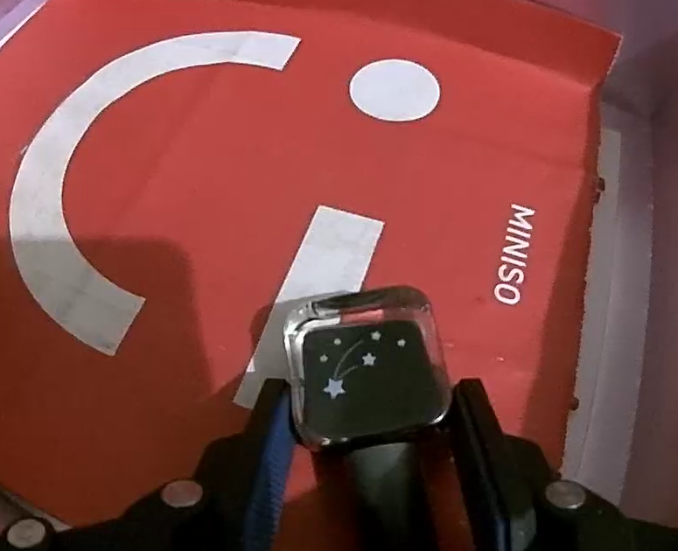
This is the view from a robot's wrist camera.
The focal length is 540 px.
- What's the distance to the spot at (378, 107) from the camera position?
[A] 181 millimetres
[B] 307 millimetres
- A
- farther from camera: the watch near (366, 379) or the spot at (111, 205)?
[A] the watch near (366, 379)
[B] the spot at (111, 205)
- B
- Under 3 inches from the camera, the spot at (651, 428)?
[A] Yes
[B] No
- B
